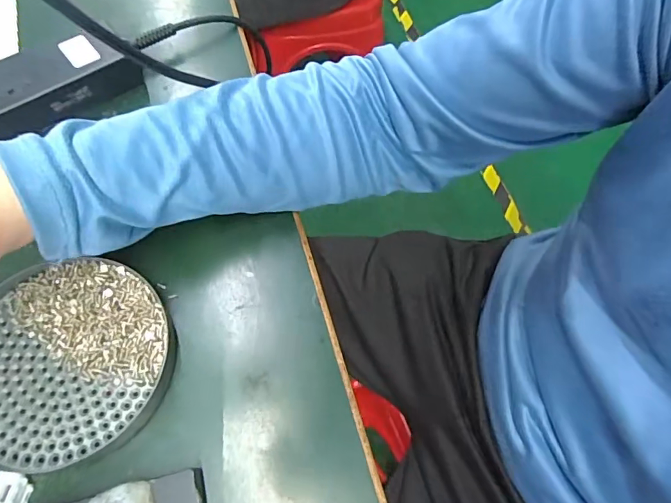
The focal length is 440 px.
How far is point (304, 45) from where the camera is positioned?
2.908 feet

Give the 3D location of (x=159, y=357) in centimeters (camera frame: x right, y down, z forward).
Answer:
(-10.1, 6.0, 25.7)

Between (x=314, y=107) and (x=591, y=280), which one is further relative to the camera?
(x=591, y=280)

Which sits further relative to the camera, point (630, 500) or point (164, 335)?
point (630, 500)

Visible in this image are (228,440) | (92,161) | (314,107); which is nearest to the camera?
(92,161)

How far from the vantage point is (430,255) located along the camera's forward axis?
1.649 feet

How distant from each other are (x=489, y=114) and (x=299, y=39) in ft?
2.345

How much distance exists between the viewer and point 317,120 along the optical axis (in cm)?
27.9

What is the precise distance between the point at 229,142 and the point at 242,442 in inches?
6.69

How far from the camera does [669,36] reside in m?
0.193

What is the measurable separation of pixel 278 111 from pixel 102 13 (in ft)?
1.296

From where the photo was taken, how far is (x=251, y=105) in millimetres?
266

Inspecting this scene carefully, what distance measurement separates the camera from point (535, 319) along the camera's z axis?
390mm

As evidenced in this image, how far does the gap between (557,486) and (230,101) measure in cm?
36.1

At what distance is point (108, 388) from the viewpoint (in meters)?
0.251

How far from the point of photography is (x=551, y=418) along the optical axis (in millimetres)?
345

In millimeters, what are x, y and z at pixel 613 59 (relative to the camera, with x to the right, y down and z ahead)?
(136, -94, 212)

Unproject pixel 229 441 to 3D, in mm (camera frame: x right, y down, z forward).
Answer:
(-58, 104, 251)

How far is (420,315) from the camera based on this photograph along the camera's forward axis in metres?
0.487

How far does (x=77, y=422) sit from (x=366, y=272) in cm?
31.9

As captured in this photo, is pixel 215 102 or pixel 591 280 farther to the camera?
pixel 591 280

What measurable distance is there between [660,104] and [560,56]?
0.174 feet

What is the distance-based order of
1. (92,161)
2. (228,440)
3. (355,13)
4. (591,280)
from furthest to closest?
(355,13) > (591,280) > (228,440) > (92,161)
